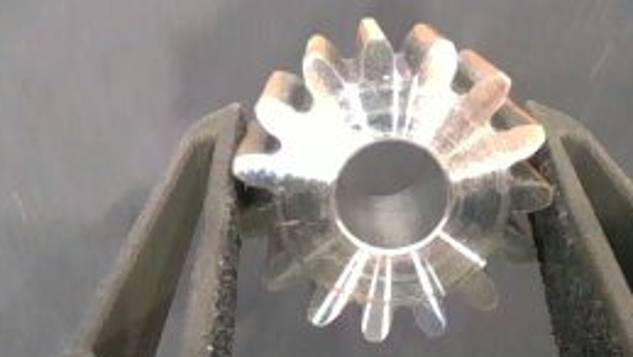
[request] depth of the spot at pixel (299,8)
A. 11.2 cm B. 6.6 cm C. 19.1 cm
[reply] C
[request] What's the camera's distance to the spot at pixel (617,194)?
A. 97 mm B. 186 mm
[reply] A
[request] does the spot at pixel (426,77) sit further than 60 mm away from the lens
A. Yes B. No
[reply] A
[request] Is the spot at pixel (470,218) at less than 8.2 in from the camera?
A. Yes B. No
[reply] A
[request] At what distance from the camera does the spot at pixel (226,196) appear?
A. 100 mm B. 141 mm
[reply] A
